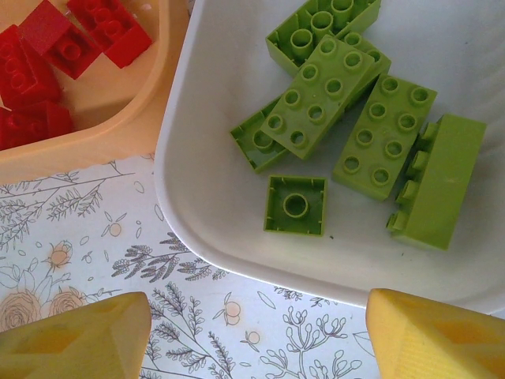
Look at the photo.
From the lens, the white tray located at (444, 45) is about 0.185 meters away.
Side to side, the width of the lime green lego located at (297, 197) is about 0.031 meters.
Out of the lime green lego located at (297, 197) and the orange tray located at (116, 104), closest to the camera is the lime green lego.
